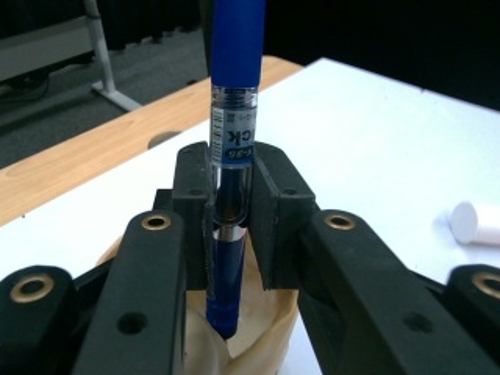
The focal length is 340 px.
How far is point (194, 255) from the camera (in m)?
0.079
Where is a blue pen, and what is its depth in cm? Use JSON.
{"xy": [233, 124], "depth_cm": 7.7}
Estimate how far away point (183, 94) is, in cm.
42.0
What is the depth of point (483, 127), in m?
0.317
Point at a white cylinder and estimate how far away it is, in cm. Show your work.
Position in the image: (492, 227)
Endpoints: (491, 244), (495, 205)
Size in pixels = √((495 - 491)² + (244 - 205)²) = 39 px
Real size ≈ 2.4 cm
Depth = focal length · real size / size in pixels = 340 · 2.4 / 39 = 20.9 cm
